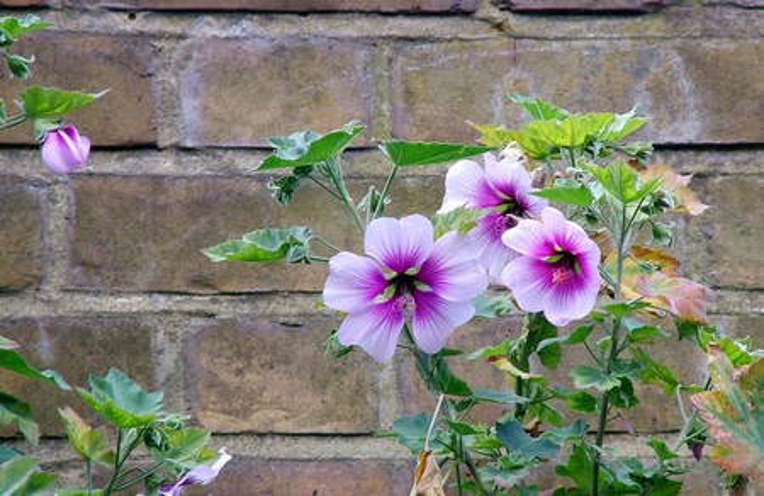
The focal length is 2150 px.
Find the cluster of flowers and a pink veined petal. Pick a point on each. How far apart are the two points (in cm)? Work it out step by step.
Cluster of flowers: at (462, 262), depth ~ 101.8 cm
Pink veined petal: at (454, 269), depth ~ 102.1 cm
Gap in the image plane ~ 0.5 cm
Depth gap = 102.1 - 101.8 = 0.3 cm
Total distance = sqrt(gap in the image plane**2 + depth gap**2) = sqrt(0.5**2 + 0.3**2) = 0.6 cm
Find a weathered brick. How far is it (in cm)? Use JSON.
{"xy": [192, 223], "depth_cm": 134.8}
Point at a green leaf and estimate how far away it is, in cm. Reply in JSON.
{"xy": [428, 152], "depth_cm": 102.1}
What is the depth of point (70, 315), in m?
1.334
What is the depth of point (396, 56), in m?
1.365
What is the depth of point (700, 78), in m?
1.377
